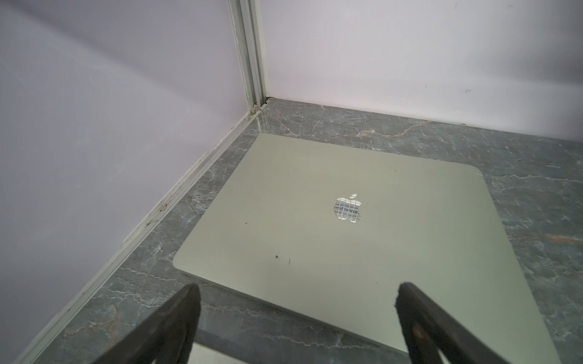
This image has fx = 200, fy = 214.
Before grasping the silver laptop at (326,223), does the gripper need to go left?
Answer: No
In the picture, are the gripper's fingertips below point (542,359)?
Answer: No
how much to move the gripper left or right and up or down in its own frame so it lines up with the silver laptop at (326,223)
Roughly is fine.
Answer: 1 in to the right, 2 in down
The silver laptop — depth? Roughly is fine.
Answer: Approx. 9 in
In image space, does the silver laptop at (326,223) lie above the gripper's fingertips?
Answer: Yes
